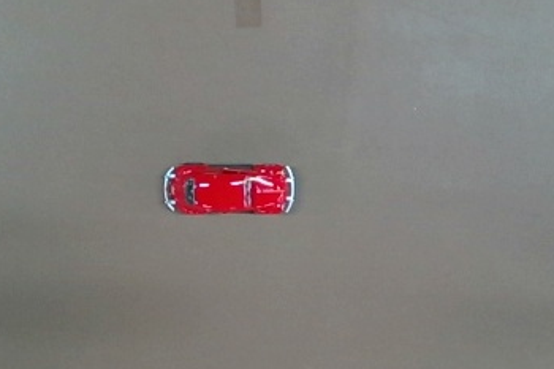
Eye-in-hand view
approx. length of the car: 0.118 meters
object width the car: 0.045 meters
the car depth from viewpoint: 0.548 meters
